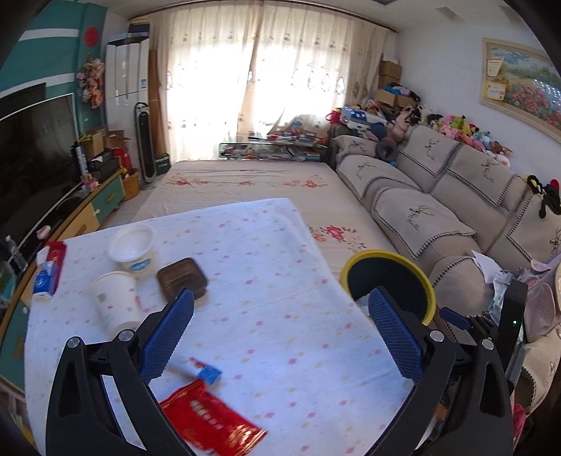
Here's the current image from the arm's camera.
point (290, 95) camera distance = 2.283 meters
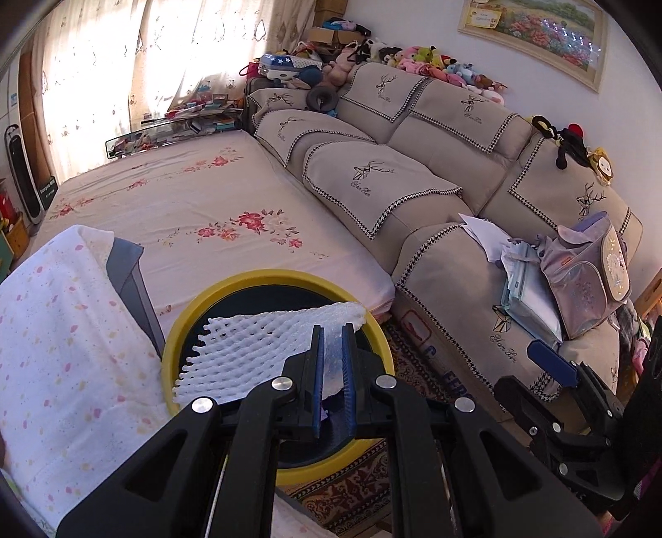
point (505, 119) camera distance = 0.858 meters
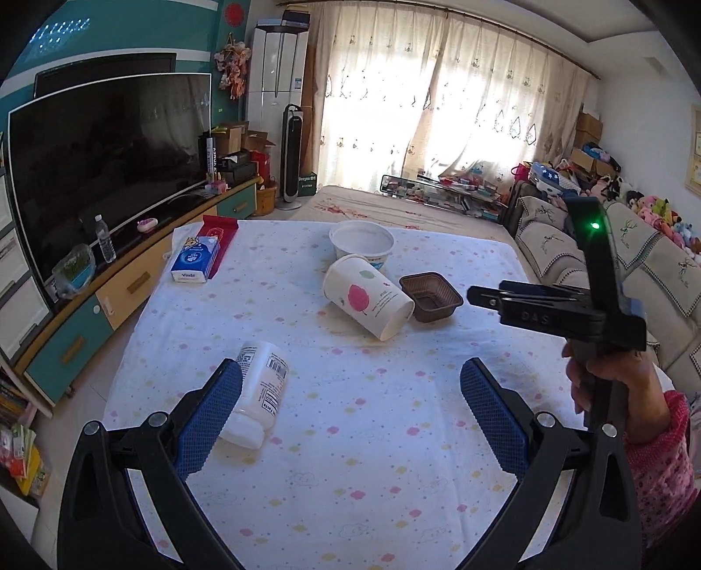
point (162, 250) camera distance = 1.147 meters
